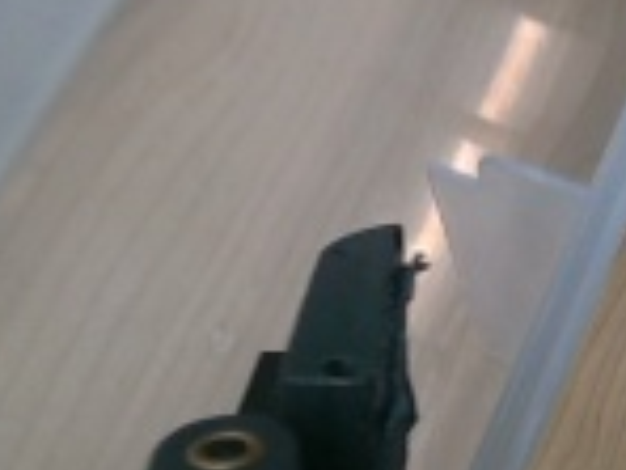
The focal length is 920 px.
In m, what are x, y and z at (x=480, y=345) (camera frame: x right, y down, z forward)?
(0.035, 0.023, 0.188)

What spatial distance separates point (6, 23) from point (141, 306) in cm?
8.2

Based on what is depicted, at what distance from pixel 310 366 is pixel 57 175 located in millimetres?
152

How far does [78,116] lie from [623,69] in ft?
0.41

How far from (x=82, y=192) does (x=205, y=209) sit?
0.03 m

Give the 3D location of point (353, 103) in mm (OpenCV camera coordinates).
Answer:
(10, -30, 209)

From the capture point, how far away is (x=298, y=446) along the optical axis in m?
0.07

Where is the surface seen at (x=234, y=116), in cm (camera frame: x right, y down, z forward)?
(-1.7, -2.7, 21.3)

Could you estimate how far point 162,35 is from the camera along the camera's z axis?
0.22 metres

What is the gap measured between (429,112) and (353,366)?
13.5cm

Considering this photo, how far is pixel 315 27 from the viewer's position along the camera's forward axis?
0.22 meters

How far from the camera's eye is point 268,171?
20.7 cm

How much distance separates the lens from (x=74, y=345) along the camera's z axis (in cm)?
20.3

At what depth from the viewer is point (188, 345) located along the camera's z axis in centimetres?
19.8

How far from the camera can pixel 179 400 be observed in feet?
0.64

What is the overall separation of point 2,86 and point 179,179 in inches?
2.04

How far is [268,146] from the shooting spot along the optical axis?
209mm

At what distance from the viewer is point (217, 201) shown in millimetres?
207
